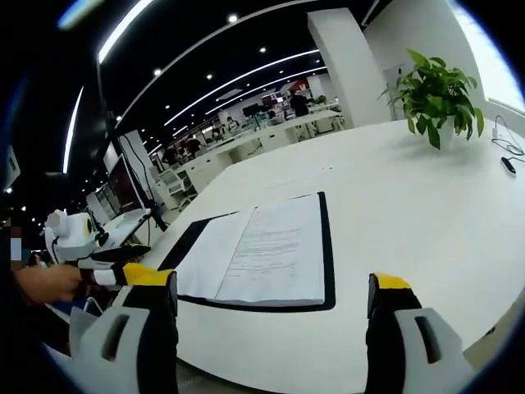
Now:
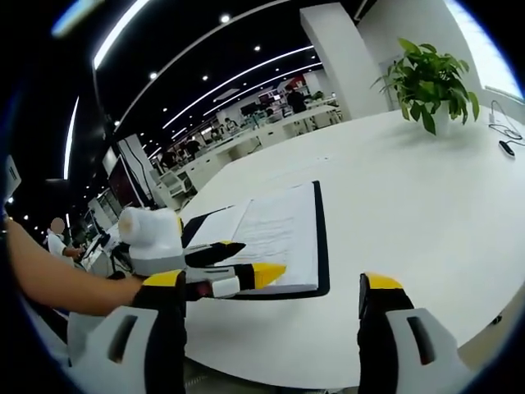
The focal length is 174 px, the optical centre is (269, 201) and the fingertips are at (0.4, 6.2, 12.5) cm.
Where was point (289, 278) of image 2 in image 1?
[296, 293]
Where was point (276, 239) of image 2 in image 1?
[282, 251]
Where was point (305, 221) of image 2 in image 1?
[311, 233]
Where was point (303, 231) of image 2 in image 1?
[309, 243]
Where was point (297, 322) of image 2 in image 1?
[303, 334]
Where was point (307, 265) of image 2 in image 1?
[314, 279]
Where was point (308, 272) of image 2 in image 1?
[315, 286]
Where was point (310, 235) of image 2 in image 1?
[316, 248]
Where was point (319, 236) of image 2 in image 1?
[325, 249]
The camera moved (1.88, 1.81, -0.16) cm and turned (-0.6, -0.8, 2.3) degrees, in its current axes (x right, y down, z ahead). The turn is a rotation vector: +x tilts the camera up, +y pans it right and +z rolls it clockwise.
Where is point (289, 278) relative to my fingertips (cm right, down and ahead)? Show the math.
In image 1: (296, 293)
Lens distortion: too large to triangulate
Depth ≈ 22.4 cm
Right of the camera ≈ 2.9 cm
Down from the camera ≈ 10.8 cm
From the fingertips = (right, down, depth) - fingertips = (2.9, 10.8, 22.4) - (0.4, 6.2, 12.5) = (2.5, 4.6, 9.9) cm
If I closed now, would that point be between the fingertips? no
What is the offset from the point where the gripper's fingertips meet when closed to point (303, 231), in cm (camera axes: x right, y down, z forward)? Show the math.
In image 1: (309, 243)
Lens distortion: too large to triangulate
Depth ≈ 30.0 cm
Right of the camera ≈ 6.0 cm
Down from the camera ≈ 5.3 cm
From the fingertips = (right, down, depth) - fingertips = (6.0, 5.3, 30.0) - (0.4, 6.2, 12.5) = (5.6, -0.9, 17.5) cm
If I closed now, would that point be between the fingertips? no
